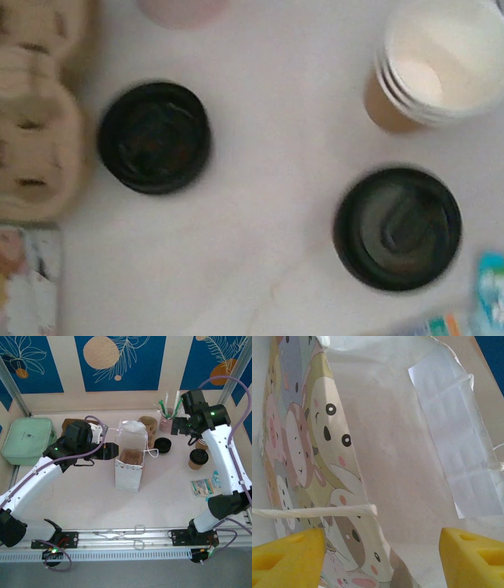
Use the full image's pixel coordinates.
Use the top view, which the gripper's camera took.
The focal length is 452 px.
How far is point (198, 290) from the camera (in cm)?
38.8
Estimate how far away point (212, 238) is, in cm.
39.3
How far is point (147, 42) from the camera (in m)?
0.407
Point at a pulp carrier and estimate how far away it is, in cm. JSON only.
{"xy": [11, 115], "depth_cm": 34.8}
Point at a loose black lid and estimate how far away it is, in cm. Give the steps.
Pixel: (154, 138)
Opposite edges: (117, 177), (197, 97)
Apparent span = sqrt((197 - 117)^2 + (177 - 97)^2) = 113 px
Actual span: about 8.9 cm
Depth = focal length * actual span / apparent span = 452 * 8.9 / 113 = 35.6 cm
